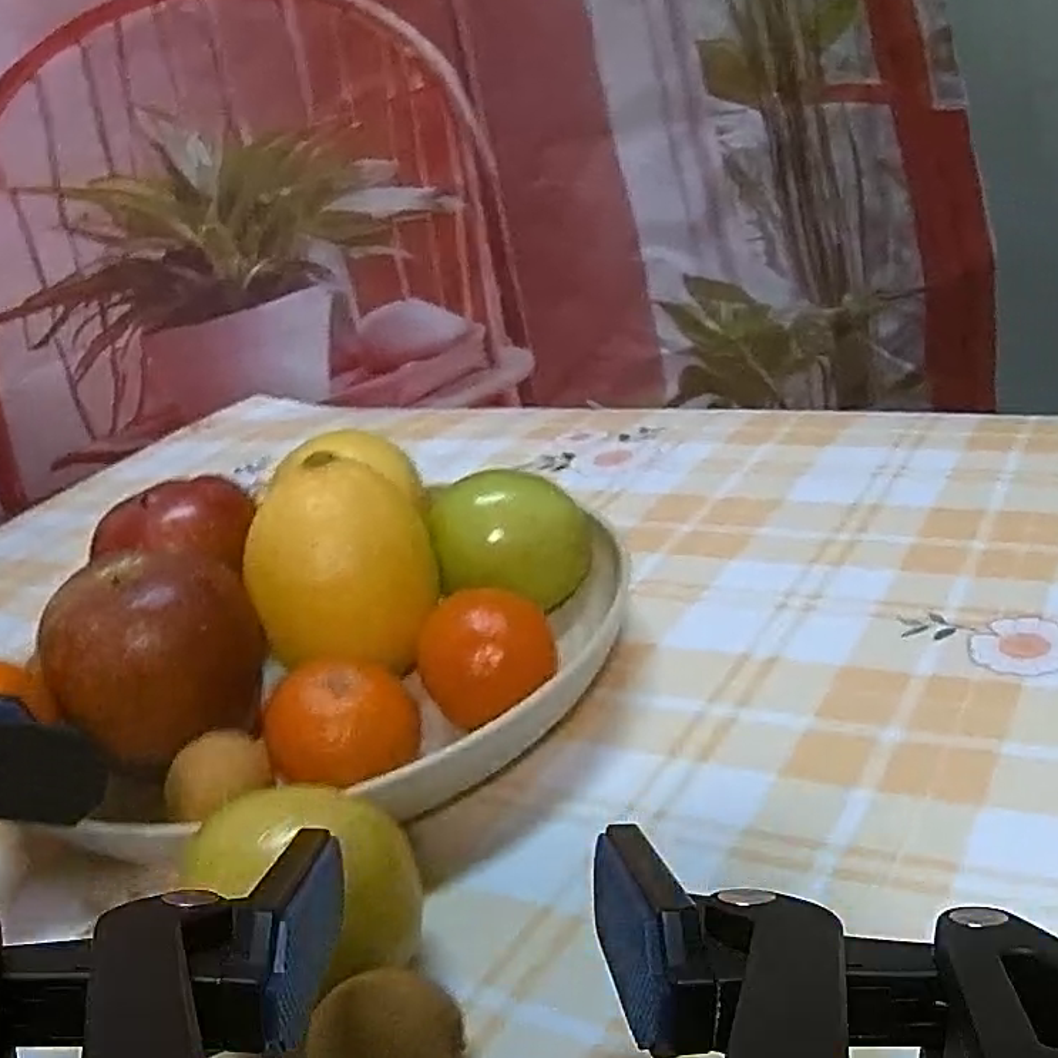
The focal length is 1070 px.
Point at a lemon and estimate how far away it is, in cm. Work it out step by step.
Location: (343, 578)
Edge pixels: (245, 558), (436, 570)
Apparent size = √((436 − 245)² + (570 − 558)²) = 191 px
Actual size ≈ 5.2 cm
Distance from the camera = focal length × actual size ÷ apparent size = 1070 × 5.2 ÷ 191 = 29.1 cm
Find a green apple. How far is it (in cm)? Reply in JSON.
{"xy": [501, 527], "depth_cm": 30.7}
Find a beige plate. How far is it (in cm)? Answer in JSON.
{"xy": [454, 765], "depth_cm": 23.6}
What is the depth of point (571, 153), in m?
0.784
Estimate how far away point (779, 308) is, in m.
0.880
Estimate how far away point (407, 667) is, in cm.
29.4
